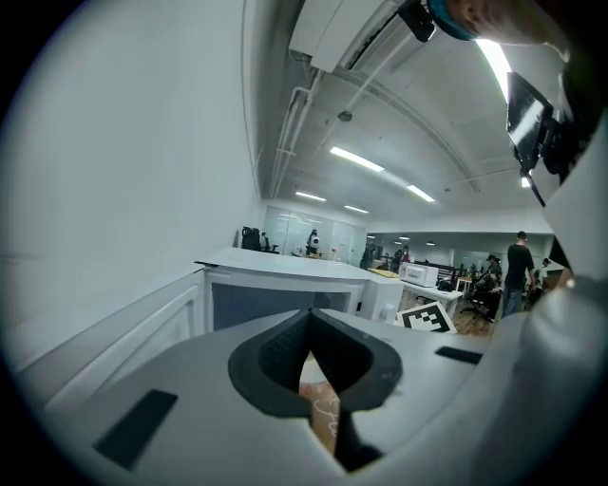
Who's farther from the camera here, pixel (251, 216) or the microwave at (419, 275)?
pixel (251, 216)
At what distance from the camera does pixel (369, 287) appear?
31 centimetres
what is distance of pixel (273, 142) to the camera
313 centimetres
